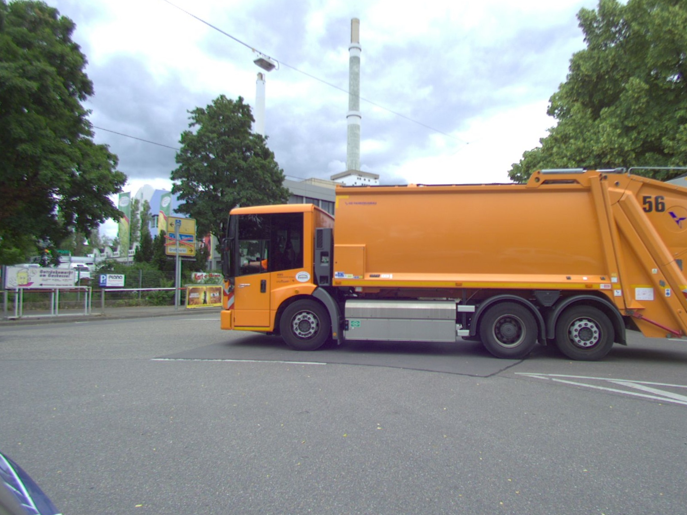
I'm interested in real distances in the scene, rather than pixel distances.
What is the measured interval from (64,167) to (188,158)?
774 centimetres

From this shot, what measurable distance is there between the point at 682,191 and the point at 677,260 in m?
1.20

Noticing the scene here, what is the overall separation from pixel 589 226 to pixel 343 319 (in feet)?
15.7

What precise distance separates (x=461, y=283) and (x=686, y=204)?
4.08 metres

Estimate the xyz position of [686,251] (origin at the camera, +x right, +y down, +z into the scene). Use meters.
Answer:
(5.86, -0.09, 7.30)

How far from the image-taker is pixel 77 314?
15446 mm

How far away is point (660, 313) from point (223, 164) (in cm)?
2365

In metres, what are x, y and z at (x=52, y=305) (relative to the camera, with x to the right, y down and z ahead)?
(-11.30, 1.81, 18.27)

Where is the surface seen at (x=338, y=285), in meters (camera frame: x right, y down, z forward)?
(-0.10, 0.52, 8.78)

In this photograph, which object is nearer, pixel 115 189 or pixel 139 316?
pixel 139 316

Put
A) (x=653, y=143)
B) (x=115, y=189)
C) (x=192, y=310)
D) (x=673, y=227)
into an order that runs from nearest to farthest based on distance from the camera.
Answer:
(x=673, y=227)
(x=653, y=143)
(x=192, y=310)
(x=115, y=189)

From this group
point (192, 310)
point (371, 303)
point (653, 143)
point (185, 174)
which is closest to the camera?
point (371, 303)

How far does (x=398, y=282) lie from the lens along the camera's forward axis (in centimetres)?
837

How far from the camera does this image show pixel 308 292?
28.7 feet

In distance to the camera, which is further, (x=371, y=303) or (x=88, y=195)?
(x=88, y=195)

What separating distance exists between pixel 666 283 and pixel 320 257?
6.24 m

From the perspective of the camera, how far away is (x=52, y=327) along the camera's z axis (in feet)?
43.9

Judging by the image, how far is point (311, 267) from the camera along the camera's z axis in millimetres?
8763

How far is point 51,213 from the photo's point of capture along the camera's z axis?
930 inches

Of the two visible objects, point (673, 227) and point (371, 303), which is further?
point (371, 303)

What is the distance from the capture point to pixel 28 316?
14688mm

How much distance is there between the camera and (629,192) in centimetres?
754

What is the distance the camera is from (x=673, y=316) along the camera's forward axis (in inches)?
288
